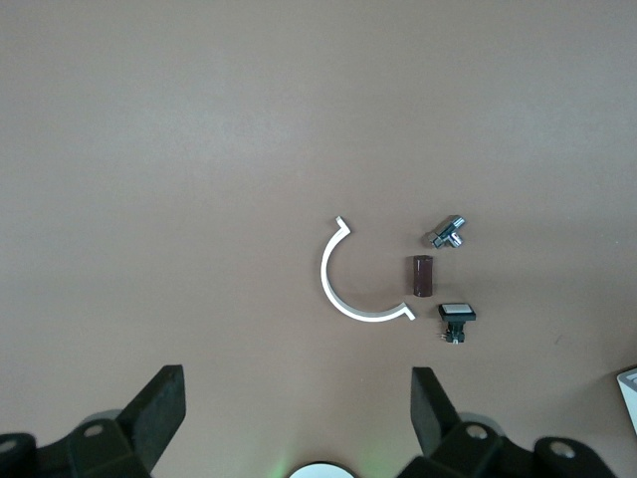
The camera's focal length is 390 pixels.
**Question:** What's the camera depth reading for the spot at (x=78, y=438)? [cm] Return JSON.
**Answer:** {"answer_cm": 10.2}

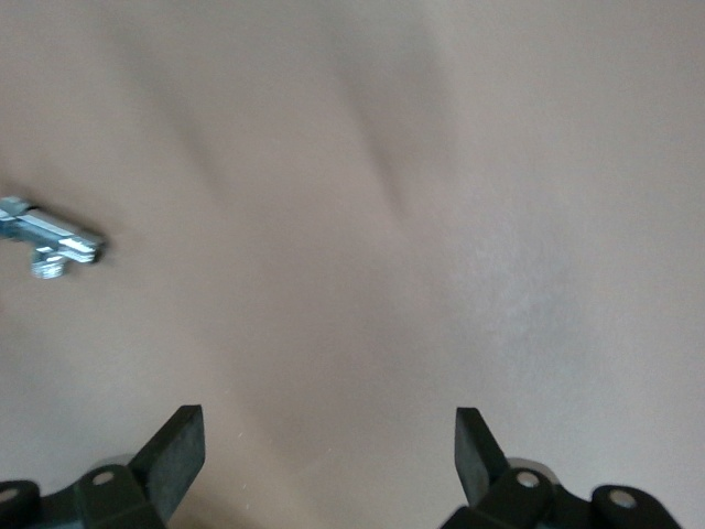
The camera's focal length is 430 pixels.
**Question:** What's the camera depth reading for the spot at (x=599, y=127)? [cm] Return JSON.
**Answer:** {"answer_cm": 20.2}

